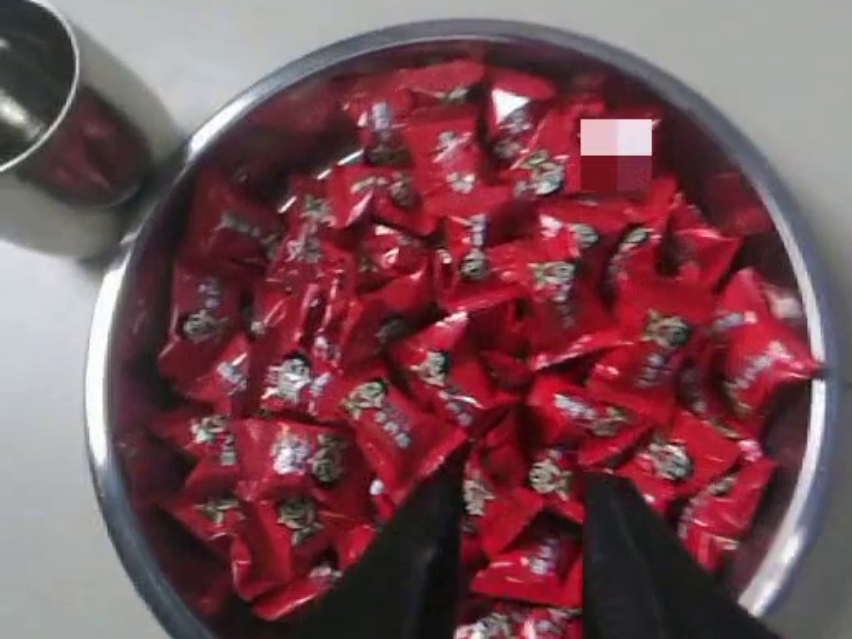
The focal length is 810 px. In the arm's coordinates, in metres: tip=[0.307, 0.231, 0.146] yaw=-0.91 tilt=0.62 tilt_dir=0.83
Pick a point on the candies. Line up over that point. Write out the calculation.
Candies: pixel (482, 285)
Spot straight below the gripper: (567, 531)
Error right in the picture ≈ -0.028 m
Error up in the picture ≈ 0.078 m
Picture right, in the arm's axes = (cos(yaw), sin(yaw)) = (cos(-0.91), sin(-0.91)) = (0.614, -0.790)
Picture up, in the arm's axes = (-sin(yaw), cos(yaw)) = (0.790, 0.614)
Move = error right × picture right + error up × picture up = -0.028 × (0.614, -0.790) + 0.078 × (0.790, 0.614) = (0.044, 0.070) m
New position = tip + move = (0.307, 0.231) + (0.044, 0.070) = (0.351, 0.301) m
Distance to move = √(0.044² + 0.070²) = 0.083 m
Already lined up (within 0.02 m)? 0.083 ≥ 0.02, so no
